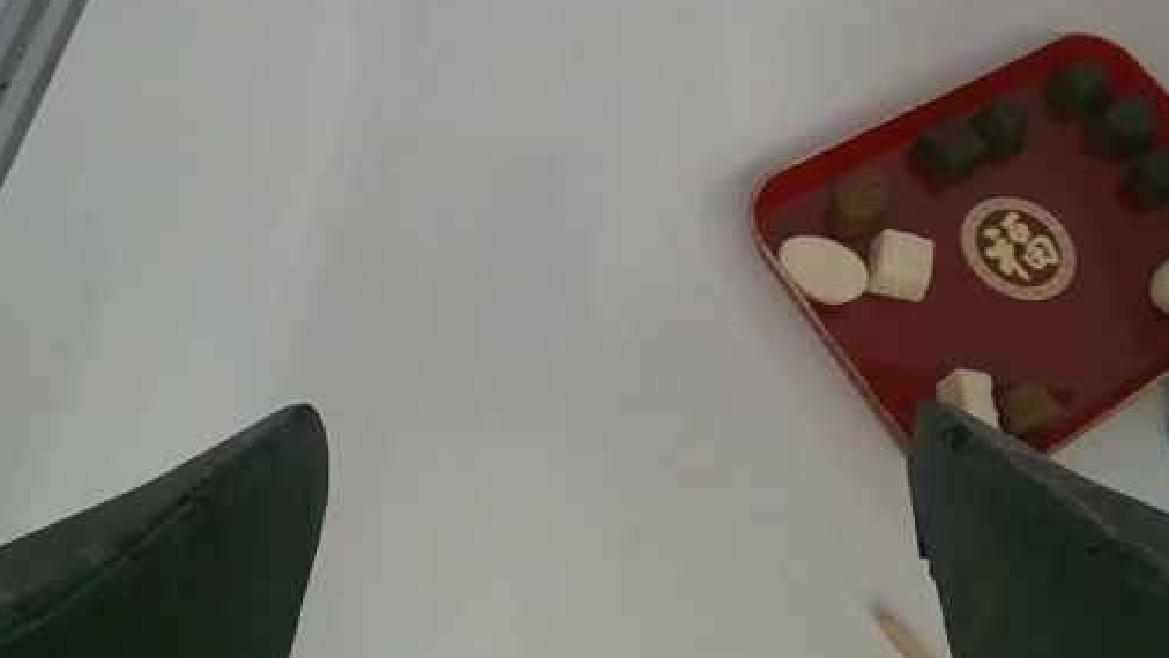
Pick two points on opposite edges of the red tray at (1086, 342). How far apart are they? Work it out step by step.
True span ≈ 16.7 cm
Edges: (936, 100), (1131, 398)
Span in pixels = sqrt((1131 - 936)^2 + (398 - 100)^2) = 356 px
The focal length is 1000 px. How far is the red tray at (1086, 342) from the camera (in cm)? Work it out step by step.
Depth = focal length * true span / span in pixels = 1000 * 16.7 / 356 = 46.9 cm
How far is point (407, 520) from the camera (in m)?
0.38
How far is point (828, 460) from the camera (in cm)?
41.2
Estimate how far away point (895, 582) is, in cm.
39.2
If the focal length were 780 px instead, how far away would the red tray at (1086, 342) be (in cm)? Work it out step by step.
Depth = focal length * true span / span in pixels = 780 * 16.7 / 356 = 36.6 cm
